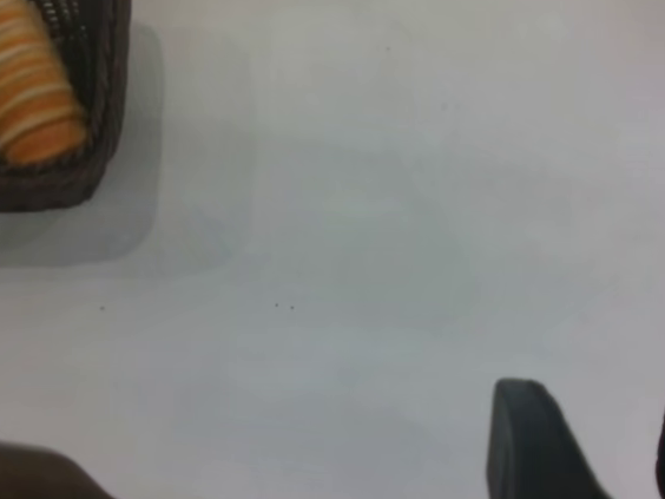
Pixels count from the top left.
1. From the camera's point of view, which is nearer: the bread at pixel (12, 63) or the point at (314, 32)?
the bread at pixel (12, 63)
2. At what distance from the camera does the basket at pixel (101, 140) appear, in mm?
378 millimetres
3. Need depth of the point at (252, 356) from the camera. In mm, please.
428 millimetres
4. how far away is the bread at pixel (12, 63) from the basket at pixel (101, 140)
In mm, please.
89 millimetres
5. Which of the point at (642, 10) and the point at (579, 269) is at the front, depth-wise?
the point at (579, 269)
6. How far is the point at (364, 409) from me, looking through this camera, in mm?
418 millimetres
